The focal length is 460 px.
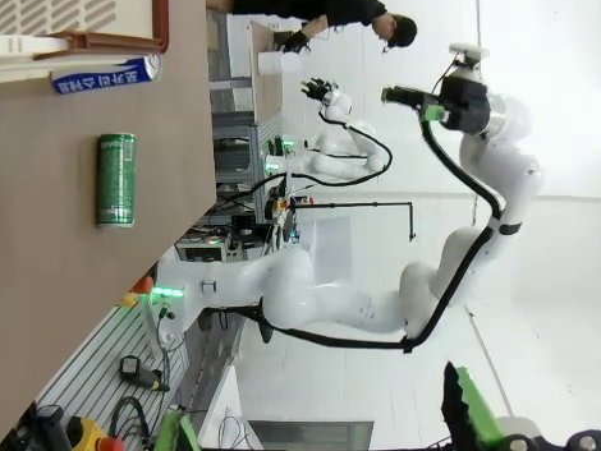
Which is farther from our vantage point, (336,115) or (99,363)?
(336,115)

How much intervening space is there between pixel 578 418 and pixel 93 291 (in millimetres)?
3498

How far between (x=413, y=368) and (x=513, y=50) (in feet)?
9.518

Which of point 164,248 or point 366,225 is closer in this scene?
point 164,248

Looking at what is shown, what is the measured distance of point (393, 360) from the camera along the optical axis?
3.834 m

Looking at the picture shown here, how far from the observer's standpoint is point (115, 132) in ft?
2.166

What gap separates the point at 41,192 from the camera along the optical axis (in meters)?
0.479

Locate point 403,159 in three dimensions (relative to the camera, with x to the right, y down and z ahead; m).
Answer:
(0.921, -0.602, 4.063)

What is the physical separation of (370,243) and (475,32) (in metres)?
2.179

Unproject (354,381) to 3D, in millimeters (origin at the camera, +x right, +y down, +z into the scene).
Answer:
(456, 1279, 3653)

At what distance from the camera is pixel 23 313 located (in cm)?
43.9

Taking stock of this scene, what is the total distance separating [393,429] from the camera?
3106 mm

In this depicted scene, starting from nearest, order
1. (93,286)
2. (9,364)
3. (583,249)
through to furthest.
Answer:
(9,364), (93,286), (583,249)

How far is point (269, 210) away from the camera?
288.0 centimetres

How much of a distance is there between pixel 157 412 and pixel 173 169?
0.652 metres

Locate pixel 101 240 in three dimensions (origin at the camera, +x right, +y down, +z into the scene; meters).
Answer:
(-0.285, 0.019, 0.623)

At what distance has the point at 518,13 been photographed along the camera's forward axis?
11.380 feet

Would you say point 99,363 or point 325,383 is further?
point 325,383

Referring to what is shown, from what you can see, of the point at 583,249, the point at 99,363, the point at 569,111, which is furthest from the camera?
the point at 583,249

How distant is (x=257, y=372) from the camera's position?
392.7cm

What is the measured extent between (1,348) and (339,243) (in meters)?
2.578

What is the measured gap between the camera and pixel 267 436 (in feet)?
4.028

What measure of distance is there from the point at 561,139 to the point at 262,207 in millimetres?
2898
